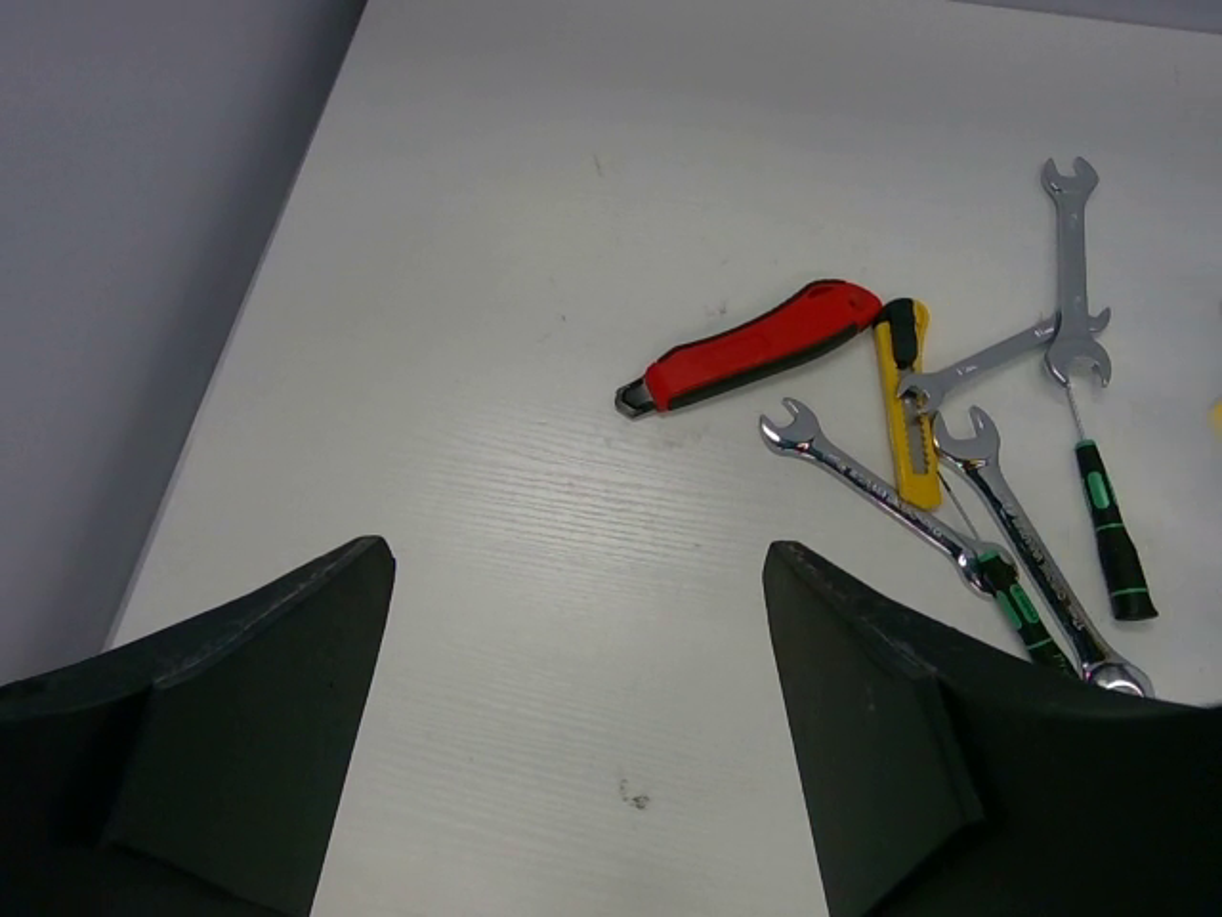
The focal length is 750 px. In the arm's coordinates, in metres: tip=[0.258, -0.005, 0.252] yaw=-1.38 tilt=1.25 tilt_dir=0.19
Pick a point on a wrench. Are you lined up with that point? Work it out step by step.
Wrench: at (1072, 352)
Spot straight below the gripper: (596, 677)
Offset right in the image ≈ 0.270 m
Offset up in the image ≈ 0.176 m
Image right, in the arm's axes = (cos(yaw), sin(yaw)) = (cos(-1.38), sin(-1.38)) = (0.190, -0.982)
Image up, in the arm's axes = (-sin(yaw), cos(yaw)) = (0.982, 0.190)
Move = offset right · image right + offset up · image up = 0.270 · (0.190, -0.982) + 0.176 · (0.982, 0.190) = (0.224, -0.232) m
Goal = tip + move = (0.258, -0.005) + (0.224, -0.232) = (0.482, -0.237) m
Distance to move = √(0.224² + (-0.232)²) = 0.322 m
Lined up (within 0.02 m)? 0.322 ≥ 0.02, so no
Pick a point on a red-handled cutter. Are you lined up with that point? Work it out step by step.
Red-handled cutter: at (825, 314)
Spot straight below the gripper: (596, 677)
Offset right in the image ≈ 0.128 m
Offset up in the image ≈ 0.194 m
Image right, in the arm's axes = (cos(yaw), sin(yaw)) = (cos(-1.38), sin(-1.38)) = (0.190, -0.982)
Image up, in the arm's axes = (-sin(yaw), cos(yaw)) = (0.982, 0.190)
Move = offset right · image right + offset up · image up = 0.128 · (0.190, -0.982) + 0.194 · (0.982, 0.190) = (0.215, -0.089) m
Goal = tip + move = (0.258, -0.005) + (0.215, -0.089) = (0.473, -0.094) m
Distance to move = √(0.215² + (-0.089)²) = 0.233 m
Lined up (within 0.02 m)? 0.233 ≥ 0.02, so no
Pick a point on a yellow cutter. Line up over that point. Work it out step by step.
Yellow cutter: at (902, 325)
Spot straight below the gripper: (596, 677)
Offset right in the image ≈ 0.174 m
Offset up in the image ≈ 0.193 m
Image right, in the arm's axes = (cos(yaw), sin(yaw)) = (cos(-1.38), sin(-1.38)) = (0.190, -0.982)
Image up, in the arm's axes = (-sin(yaw), cos(yaw)) = (0.982, 0.190)
Move = offset right · image right + offset up · image up = 0.174 · (0.190, -0.982) + 0.193 · (0.982, 0.190) = (0.223, -0.134) m
Goal = tip + move = (0.258, -0.005) + (0.223, -0.134) = (0.481, -0.139) m
Distance to move = √(0.223² + (-0.134)²) = 0.260 m
Already lined up (within 0.02 m)? 0.260 ≥ 0.02, so no
